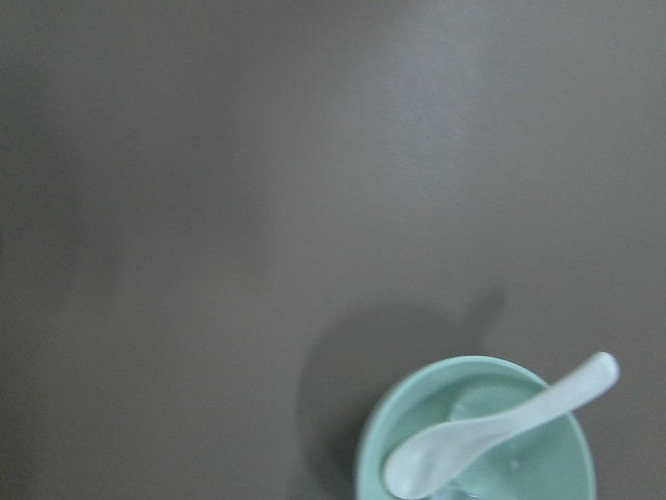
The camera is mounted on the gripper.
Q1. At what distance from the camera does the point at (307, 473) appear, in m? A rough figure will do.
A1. 0.29 metres

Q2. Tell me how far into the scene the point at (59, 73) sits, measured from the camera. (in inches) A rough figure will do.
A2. 11 inches

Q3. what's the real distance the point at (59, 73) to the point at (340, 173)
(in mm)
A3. 180 millimetres

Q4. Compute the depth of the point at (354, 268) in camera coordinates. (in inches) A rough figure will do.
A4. 12 inches

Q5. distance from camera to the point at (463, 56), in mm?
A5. 353 millimetres

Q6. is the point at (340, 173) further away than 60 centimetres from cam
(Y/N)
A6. N

